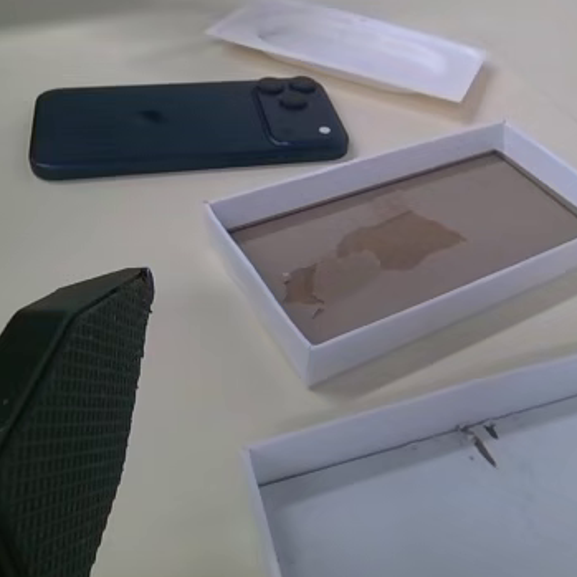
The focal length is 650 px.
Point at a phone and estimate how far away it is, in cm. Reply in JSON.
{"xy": [98, 131], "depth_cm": 32.5}
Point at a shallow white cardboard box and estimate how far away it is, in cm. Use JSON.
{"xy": [318, 361], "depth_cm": 22.5}
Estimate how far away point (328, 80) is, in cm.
40.2
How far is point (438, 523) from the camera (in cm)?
19.2
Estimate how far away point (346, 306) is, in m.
0.257
